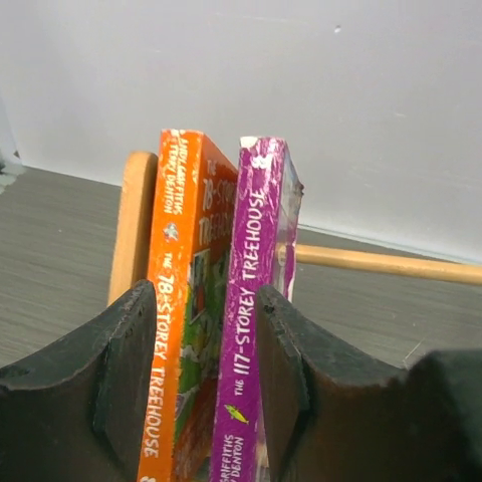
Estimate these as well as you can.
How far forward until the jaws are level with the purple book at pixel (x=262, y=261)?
5 centimetres.
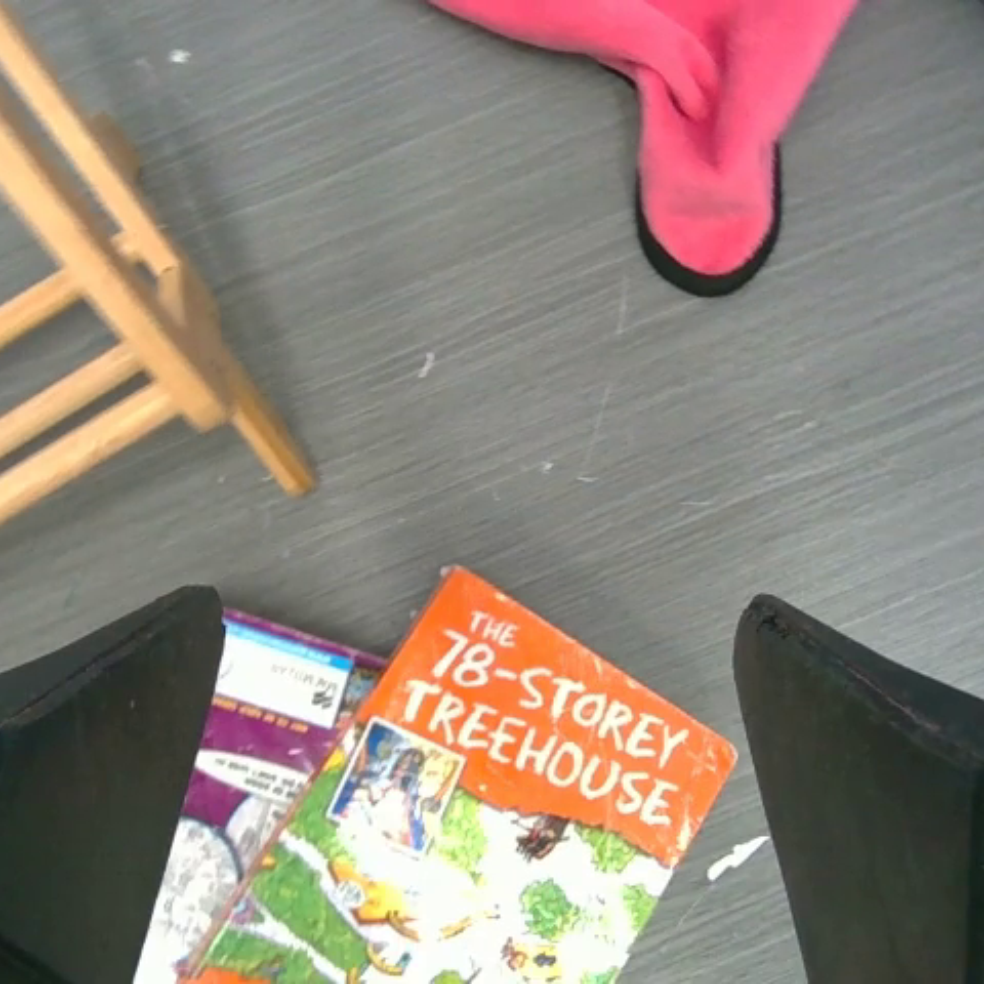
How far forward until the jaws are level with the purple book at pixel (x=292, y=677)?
9 centimetres.
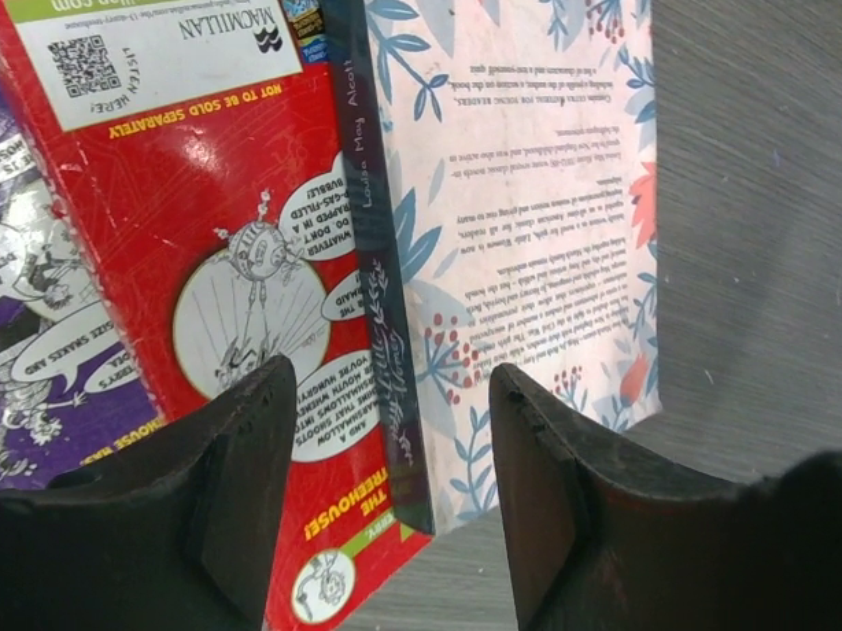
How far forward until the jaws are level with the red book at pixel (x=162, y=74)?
5 centimetres.
